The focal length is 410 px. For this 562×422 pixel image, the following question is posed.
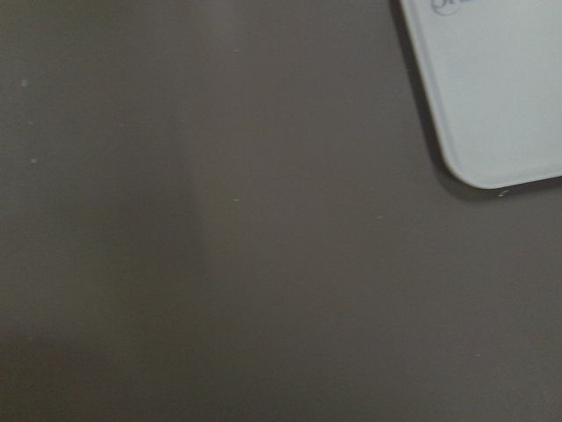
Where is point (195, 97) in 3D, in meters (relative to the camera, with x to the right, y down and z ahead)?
(-0.075, -0.101, 0.354)

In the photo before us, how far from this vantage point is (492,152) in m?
0.34

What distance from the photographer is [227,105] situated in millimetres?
352

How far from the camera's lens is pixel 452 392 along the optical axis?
31.6 centimetres

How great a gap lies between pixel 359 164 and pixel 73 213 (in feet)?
0.80

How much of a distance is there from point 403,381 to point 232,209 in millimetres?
192

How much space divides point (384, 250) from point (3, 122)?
1.135 feet

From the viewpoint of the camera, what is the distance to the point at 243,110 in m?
0.35

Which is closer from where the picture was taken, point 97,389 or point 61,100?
point 97,389

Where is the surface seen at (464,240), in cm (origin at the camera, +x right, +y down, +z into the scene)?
(14.9, 2.2, 33.2)

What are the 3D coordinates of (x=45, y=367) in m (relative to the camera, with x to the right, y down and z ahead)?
(-0.191, 0.124, 0.328)

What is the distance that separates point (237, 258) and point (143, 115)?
14.8cm

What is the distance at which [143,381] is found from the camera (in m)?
0.32

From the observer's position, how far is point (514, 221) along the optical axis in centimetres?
33.3

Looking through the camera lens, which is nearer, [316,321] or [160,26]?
[316,321]

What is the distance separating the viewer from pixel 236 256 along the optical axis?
33.5 centimetres

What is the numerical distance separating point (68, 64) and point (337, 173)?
256 mm

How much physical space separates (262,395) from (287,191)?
0.536 feet

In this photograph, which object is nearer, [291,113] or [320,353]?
[320,353]

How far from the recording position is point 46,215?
1.129 feet

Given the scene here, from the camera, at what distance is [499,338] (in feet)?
1.05
